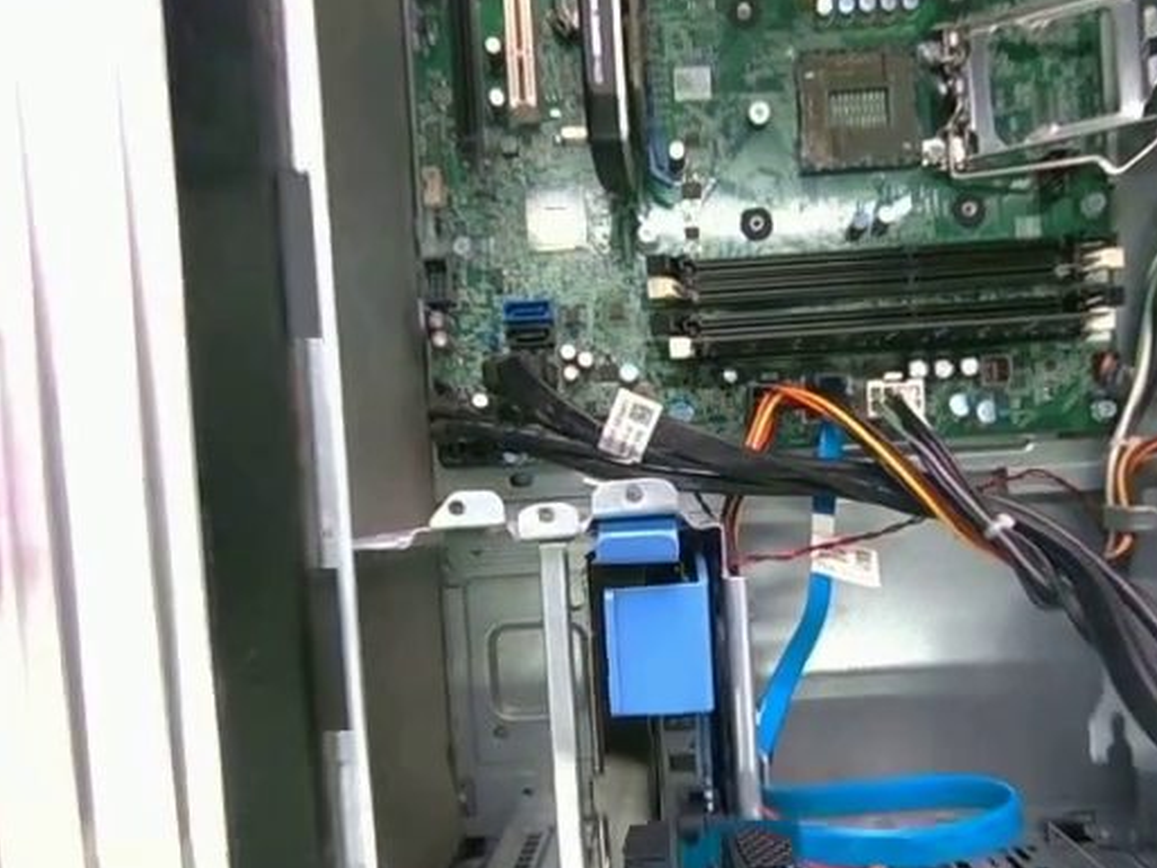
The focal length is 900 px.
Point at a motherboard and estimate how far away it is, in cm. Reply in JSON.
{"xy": [684, 199], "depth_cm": 31.9}
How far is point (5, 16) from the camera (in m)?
0.344
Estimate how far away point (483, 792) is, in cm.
33.9
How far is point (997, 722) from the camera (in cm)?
33.8
